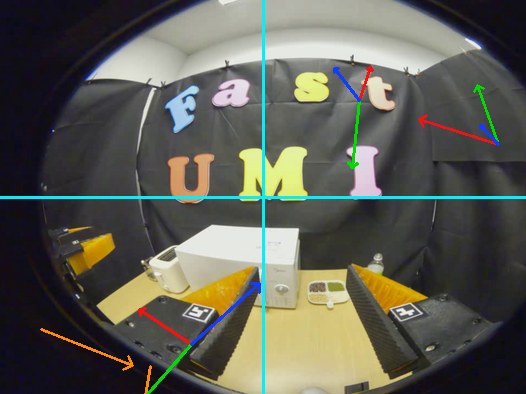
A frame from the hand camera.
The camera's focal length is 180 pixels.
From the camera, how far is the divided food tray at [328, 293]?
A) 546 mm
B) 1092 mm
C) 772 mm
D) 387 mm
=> A
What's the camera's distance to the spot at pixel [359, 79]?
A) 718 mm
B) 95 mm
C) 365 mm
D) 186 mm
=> A
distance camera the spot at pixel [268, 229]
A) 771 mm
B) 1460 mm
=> A
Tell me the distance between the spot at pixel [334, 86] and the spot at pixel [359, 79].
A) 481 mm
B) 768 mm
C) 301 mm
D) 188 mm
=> D
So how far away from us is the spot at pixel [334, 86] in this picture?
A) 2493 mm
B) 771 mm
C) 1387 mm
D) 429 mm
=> B
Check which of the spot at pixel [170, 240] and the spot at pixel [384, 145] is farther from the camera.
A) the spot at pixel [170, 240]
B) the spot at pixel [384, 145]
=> A
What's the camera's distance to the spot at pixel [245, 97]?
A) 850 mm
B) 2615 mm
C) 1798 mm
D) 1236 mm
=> A
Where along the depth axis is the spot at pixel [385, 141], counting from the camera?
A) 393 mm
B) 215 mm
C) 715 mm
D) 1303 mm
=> C
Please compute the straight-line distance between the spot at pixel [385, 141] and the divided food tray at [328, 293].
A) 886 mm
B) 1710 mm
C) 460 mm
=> A
